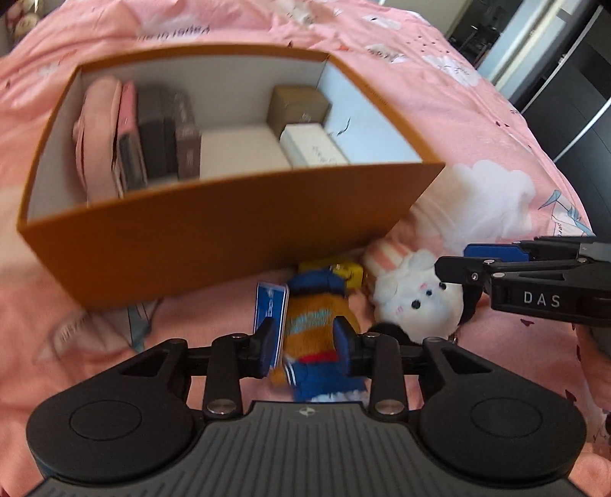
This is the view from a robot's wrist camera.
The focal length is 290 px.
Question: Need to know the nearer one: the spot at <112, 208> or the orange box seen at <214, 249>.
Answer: The spot at <112, 208>.

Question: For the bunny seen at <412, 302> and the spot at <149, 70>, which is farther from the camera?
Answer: The spot at <149, 70>.

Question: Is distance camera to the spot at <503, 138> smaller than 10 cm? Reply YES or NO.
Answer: NO.

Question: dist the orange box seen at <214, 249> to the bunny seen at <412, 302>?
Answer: 13.5 cm.

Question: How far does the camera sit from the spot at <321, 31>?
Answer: 51.6 cm.

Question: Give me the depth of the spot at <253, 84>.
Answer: 29.1 cm.

